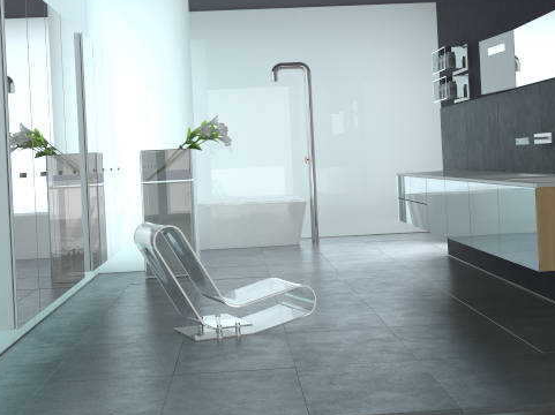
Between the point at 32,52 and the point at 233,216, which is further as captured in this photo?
the point at 233,216

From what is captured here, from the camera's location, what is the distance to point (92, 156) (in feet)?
32.3

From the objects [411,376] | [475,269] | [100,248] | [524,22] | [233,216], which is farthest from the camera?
[233,216]

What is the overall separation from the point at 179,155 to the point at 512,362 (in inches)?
252

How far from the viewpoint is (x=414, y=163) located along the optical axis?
1672 centimetres

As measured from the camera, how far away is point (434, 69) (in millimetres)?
11929

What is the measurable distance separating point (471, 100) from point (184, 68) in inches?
146

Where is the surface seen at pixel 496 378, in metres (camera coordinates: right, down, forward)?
(1.26, 0.98, 5.89)

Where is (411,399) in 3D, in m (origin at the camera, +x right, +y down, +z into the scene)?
(0.72, 1.02, 5.51)

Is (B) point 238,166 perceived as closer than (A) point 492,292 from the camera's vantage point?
No

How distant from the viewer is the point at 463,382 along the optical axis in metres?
5.85

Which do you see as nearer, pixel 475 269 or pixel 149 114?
pixel 475 269

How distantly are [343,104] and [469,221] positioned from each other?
8501mm

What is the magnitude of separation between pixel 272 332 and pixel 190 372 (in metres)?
1.44

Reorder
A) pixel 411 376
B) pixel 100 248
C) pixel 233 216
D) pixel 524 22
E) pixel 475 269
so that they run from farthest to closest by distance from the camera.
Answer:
pixel 233 216, pixel 475 269, pixel 100 248, pixel 524 22, pixel 411 376

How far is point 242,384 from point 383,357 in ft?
3.46

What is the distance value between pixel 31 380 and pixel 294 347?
179 centimetres

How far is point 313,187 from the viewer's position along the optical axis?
1591 centimetres

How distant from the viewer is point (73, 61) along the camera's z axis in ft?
29.0

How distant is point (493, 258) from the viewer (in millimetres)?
10628

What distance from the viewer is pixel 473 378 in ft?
19.4

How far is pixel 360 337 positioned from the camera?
24.4 ft

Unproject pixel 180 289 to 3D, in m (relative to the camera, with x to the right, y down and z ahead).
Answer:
(-0.71, 0.60, 7.56)
